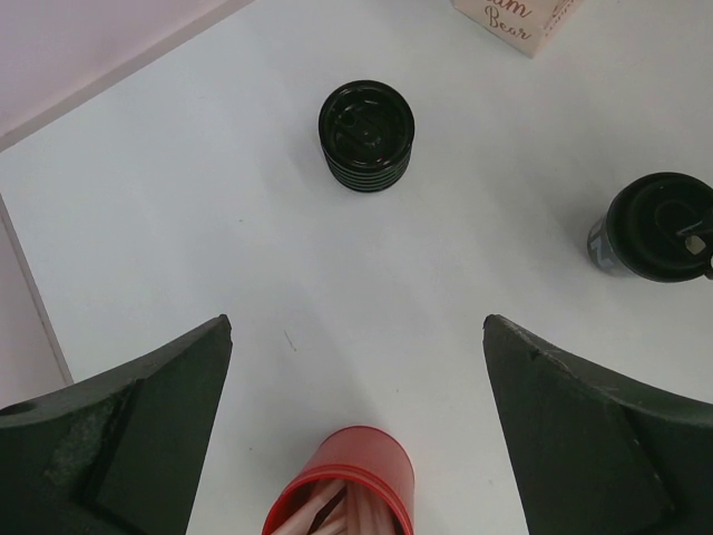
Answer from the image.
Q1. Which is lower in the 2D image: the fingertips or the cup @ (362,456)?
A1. The cup @ (362,456) is lower in the 2D image.

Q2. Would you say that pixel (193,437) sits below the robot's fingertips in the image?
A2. Yes.

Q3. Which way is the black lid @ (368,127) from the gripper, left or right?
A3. I'm going with right.

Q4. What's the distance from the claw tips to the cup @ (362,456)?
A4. 0.231m.

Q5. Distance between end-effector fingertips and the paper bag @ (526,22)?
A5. The gap is 0.424m.

